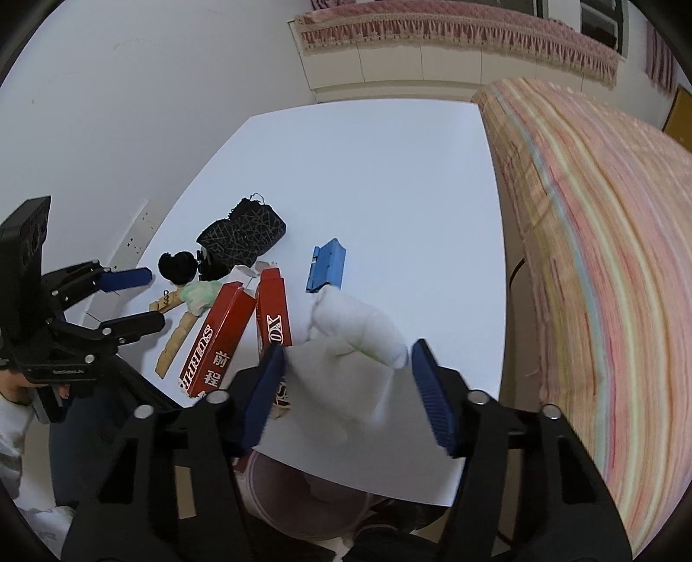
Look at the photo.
Work out whether the point at (309, 396) or the point at (174, 140) is the more distant one.
=> point at (174, 140)
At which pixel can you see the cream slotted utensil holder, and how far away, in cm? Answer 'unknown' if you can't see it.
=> unknown
